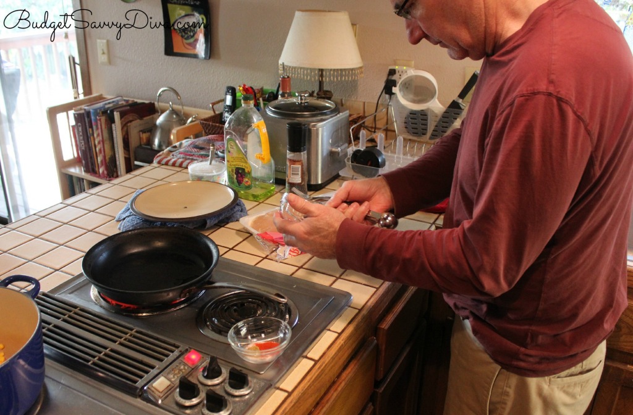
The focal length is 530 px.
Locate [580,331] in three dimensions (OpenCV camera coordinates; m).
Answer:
(0.45, 0.21, 0.89)

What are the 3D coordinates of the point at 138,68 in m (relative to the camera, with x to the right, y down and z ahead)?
(-0.83, -0.65, 2.46)

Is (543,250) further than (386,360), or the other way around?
(386,360)

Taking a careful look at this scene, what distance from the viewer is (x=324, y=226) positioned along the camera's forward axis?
0.92 m

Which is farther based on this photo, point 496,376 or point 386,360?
point 386,360

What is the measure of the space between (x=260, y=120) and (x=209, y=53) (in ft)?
2.99

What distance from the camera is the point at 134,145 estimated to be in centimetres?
235

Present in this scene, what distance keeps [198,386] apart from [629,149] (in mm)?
706

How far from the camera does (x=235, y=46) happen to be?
2.17 m

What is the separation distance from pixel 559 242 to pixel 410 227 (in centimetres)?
54

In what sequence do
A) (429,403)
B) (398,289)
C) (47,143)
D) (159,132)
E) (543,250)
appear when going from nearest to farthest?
(543,250), (398,289), (429,403), (159,132), (47,143)

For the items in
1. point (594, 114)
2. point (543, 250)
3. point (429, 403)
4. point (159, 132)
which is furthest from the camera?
point (159, 132)

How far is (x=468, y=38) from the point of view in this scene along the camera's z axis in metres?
0.82

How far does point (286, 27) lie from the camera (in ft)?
6.64

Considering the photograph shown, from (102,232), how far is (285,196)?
0.45 m

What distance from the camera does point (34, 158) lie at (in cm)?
323

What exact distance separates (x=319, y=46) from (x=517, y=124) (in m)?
1.12

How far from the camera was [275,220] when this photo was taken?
100cm

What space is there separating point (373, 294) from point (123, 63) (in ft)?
6.42

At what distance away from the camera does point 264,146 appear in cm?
147

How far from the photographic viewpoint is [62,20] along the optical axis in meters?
2.70

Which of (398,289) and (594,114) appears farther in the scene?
(398,289)

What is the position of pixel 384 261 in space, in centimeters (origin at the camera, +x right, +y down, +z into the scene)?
(11, 9, 85)
